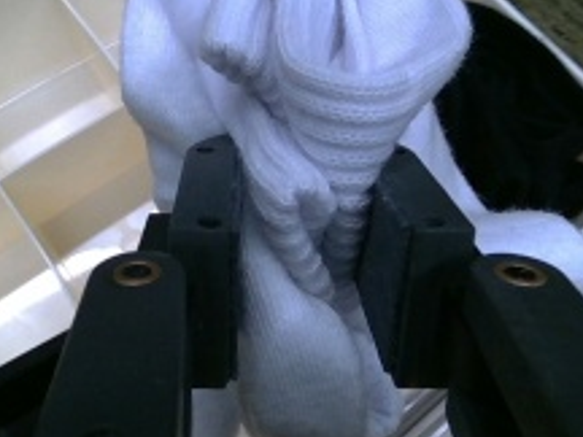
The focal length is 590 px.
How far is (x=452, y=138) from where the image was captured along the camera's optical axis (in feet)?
0.64

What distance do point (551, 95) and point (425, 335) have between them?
0.469 feet

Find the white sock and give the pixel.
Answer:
(298, 66)

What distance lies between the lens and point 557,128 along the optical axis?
0.19m

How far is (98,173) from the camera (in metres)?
0.23

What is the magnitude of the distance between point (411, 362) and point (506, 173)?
108 mm

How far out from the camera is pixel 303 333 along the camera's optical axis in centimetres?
8.9

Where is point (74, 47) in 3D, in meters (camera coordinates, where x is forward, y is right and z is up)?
(0.253, -0.098, 0.077)

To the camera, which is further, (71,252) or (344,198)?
(71,252)

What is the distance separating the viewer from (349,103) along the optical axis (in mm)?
83

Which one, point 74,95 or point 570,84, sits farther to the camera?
point 74,95

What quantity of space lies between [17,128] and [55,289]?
7.6 centimetres

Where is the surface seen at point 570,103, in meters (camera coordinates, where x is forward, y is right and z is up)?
(0.193, 0.090, 0.037)

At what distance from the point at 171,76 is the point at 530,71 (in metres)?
0.14

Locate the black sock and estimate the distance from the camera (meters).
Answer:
(519, 128), 0.186 meters

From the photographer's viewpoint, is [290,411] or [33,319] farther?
[33,319]

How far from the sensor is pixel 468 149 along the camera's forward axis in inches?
7.44

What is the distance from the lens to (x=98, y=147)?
0.22m

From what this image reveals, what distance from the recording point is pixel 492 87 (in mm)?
195
